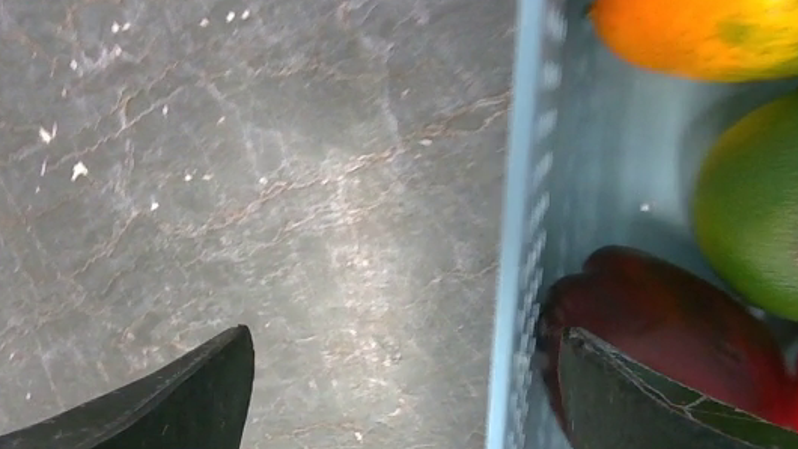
How far should you strafe to line up with the green fruit at pixel 794,190 in centimeters? Digits only. Count right as positive.
Answer:
+11.0
how far till the fingertips are even with the green fruit at pixel 794,190
I need it in centimeters. Digits only.
Answer:
3.9
